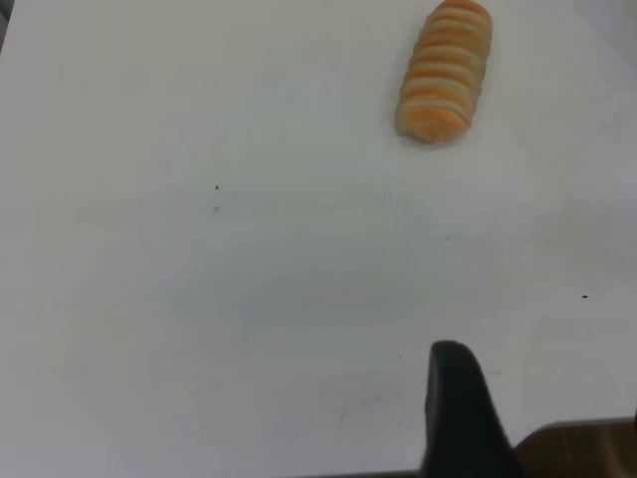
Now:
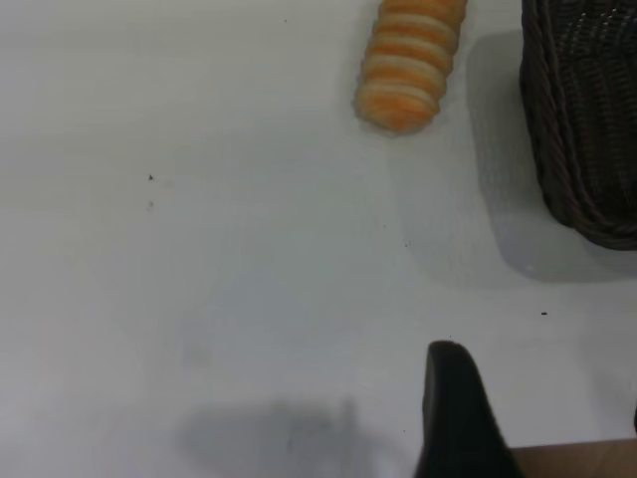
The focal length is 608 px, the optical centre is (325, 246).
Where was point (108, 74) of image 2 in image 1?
[184, 104]
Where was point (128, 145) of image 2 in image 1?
[198, 159]
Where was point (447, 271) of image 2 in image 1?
[485, 261]
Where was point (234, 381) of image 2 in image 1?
[286, 356]
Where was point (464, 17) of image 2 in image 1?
[490, 52]
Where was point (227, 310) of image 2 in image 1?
[281, 293]
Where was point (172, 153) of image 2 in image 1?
[235, 165]
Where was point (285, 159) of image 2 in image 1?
[334, 169]
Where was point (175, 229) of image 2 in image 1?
[236, 225]
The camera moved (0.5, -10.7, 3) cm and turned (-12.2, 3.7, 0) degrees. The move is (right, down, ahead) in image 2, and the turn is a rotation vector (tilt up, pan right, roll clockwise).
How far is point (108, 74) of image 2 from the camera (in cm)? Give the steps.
Match in image 1: (184, 104)
Lens distortion: small
With the camera's turn undone = (184, 104) rotated by (12.2, -3.7, 0) degrees = (129, -46)
Disparity in y = -46 - 74 = -120 px
Pixels from centre = -46 - 246 = -292 px
Depth = (focal length * move down - pixels from centre * move ahead) / disparity = (608 * (-10.7) - (-292) * 3) / (-120) = (-6505.6 - (-876)) / (-120) = -5629.6 / (-120) = 46.9 cm
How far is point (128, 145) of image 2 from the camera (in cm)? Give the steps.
Match in image 1: (198, 159)
Lens distortion: small
With the camera's turn undone = (198, 159) rotated by (12.2, -3.7, 0) degrees = (148, 18)
Disparity in y = 18 - 145 = -127 px
Pixels from centre = 18 - 246 = -228 px
Depth = (focal length * move down - pixels from centre * move ahead) / disparity = (608 * (-10.7) - (-228) * 3) / (-127) = (-6505.6 - (-684)) / (-127) = -5821.6 / (-127) = 45.8 cm
